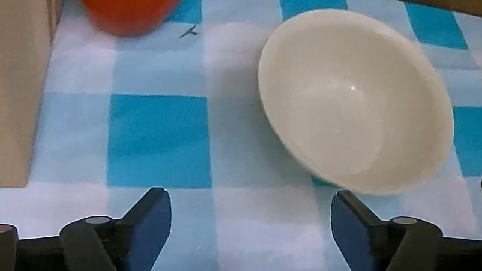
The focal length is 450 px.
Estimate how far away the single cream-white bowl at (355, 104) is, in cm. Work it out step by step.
Actual size: about 11.3 cm
Edge pixels: (293, 16), (416, 184)
Size in the image = sqrt((416 - 293)^2 + (184 - 16)^2) = 208 px
Depth = focal length * actual size / size in the image = 450 * 11.3 / 208 = 24.4 cm
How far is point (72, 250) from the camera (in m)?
0.085
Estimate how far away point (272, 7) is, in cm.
31.1
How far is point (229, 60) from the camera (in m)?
0.277
